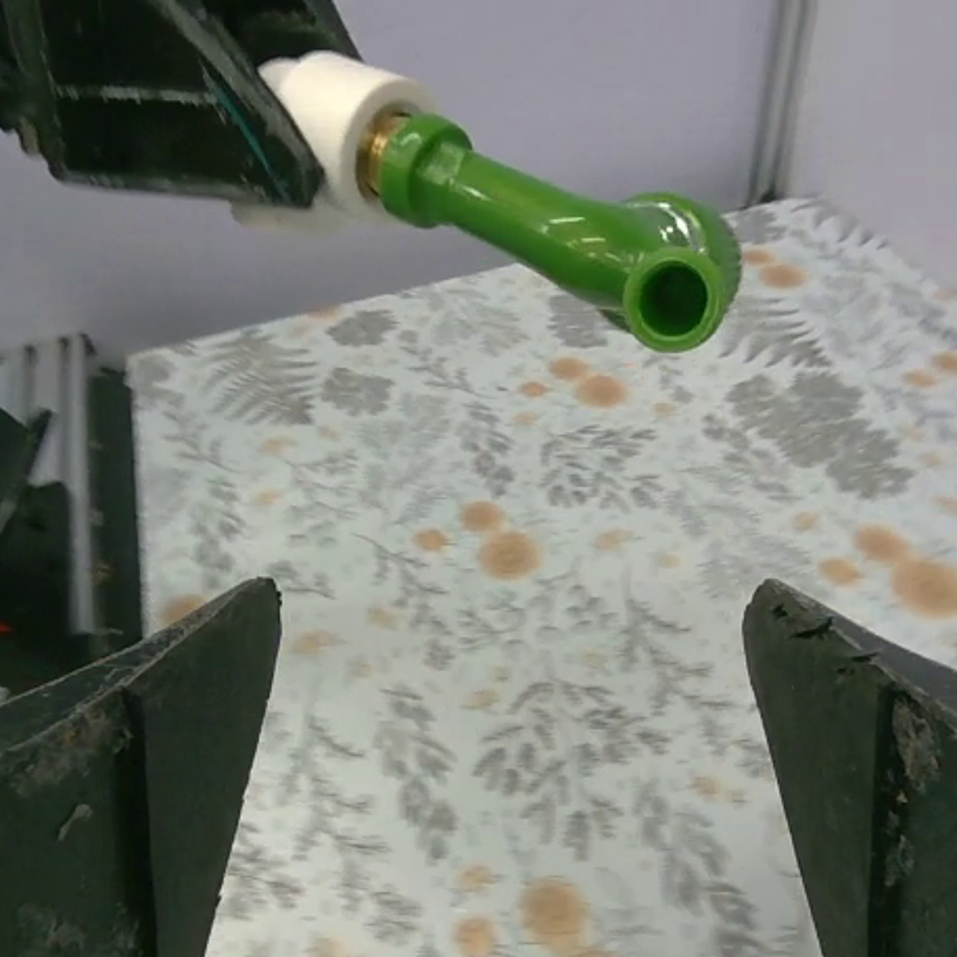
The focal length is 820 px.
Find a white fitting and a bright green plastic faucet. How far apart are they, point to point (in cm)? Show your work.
White fitting: pixel (337, 95), depth ~ 20.0 cm
Bright green plastic faucet: pixel (652, 260), depth ~ 16.1 cm
Gap in the image plane ~ 8.9 cm
Depth gap = 20.0 - 16.1 = 3.9 cm
Straight-line distance = sqrt(gap in the image plane**2 + depth gap**2) = sqrt(8.9**2 + 3.9**2) = 9.7 cm
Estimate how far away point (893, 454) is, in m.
0.586
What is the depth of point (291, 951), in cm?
37.8
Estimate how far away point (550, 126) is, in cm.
78.6
